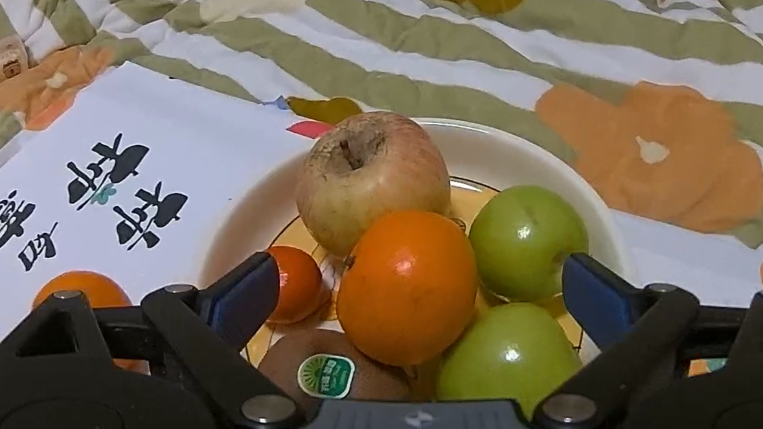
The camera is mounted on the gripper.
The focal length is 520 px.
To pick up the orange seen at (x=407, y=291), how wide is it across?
It measures about 4.7 centimetres.
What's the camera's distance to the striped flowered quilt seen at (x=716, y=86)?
About 57.9 centimetres from the camera.
